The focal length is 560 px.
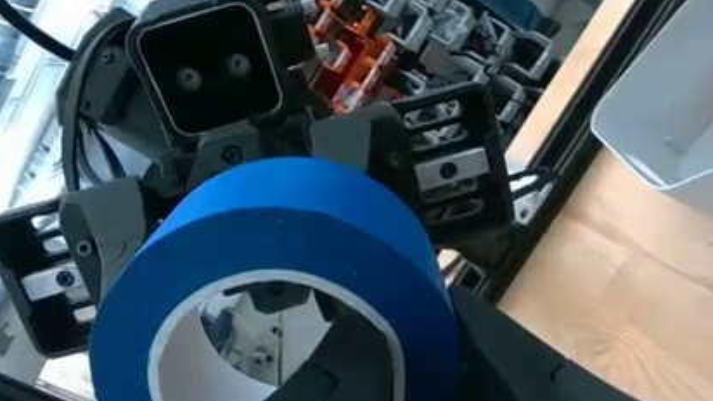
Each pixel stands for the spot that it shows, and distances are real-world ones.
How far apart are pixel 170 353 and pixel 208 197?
2.7cm

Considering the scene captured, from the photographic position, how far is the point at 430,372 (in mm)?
84

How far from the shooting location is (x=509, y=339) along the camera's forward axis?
8.1cm

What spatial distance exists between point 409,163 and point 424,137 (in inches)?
1.05

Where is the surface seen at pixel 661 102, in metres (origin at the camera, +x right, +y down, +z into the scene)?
(0.219, -0.070, 0.401)

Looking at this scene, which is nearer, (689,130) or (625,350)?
(625,350)

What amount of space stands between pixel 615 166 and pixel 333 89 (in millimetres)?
1751

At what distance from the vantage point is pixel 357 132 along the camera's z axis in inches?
7.01

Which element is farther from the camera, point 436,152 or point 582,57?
point 582,57

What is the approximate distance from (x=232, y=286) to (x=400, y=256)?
2.4 centimetres

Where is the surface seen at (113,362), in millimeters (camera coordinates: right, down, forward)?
(-37, 25, 84)

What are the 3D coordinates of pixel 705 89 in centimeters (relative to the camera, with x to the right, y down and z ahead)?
(24.8, -7.9, 39.7)

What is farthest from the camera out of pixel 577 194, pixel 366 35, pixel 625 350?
pixel 366 35

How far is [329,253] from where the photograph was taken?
7.7 centimetres

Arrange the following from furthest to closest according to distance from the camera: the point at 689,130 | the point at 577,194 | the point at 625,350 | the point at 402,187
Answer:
the point at 577,194
the point at 689,130
the point at 625,350
the point at 402,187

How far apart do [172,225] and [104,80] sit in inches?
7.96

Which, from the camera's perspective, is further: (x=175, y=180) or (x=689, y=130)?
(x=689, y=130)

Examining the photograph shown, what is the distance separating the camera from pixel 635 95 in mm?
400

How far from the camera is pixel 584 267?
1.521 ft

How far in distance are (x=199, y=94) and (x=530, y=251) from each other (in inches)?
16.37

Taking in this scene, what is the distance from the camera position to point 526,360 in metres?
0.073

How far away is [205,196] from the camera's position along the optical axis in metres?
0.087

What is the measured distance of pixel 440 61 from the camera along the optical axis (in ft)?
7.089
